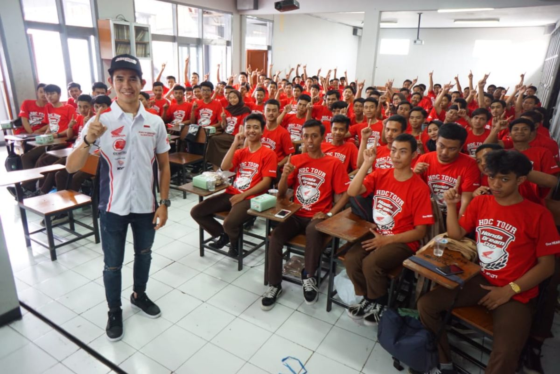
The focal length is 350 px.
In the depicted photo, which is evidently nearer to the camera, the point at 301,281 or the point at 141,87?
the point at 141,87

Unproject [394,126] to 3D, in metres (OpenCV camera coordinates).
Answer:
(1.09, -0.58, 3.35)

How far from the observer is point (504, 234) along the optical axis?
206 centimetres

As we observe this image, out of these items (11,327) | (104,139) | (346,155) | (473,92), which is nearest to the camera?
(104,139)

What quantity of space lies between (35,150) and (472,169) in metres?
4.98

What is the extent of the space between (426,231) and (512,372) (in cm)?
92

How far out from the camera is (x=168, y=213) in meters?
4.45

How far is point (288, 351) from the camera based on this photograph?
7.55ft

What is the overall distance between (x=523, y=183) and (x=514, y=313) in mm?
1412

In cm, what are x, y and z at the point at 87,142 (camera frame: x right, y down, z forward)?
(-105, -24, 191)

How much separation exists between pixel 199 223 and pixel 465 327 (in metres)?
2.31

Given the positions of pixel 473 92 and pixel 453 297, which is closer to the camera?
pixel 453 297

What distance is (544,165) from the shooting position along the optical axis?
318 centimetres

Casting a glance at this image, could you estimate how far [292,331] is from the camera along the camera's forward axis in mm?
2482

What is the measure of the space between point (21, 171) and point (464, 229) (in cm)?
375

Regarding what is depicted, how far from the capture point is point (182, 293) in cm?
285

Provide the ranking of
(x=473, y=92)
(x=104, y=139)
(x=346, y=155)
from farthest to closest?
1. (x=473, y=92)
2. (x=346, y=155)
3. (x=104, y=139)

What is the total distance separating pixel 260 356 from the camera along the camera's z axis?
2254mm

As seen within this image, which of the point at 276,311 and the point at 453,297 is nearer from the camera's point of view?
the point at 453,297

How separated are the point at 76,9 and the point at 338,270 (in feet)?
23.9

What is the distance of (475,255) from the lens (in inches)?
86.8

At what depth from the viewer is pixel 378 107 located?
480 centimetres

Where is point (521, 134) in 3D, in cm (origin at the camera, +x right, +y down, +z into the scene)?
(226, -49, 328)
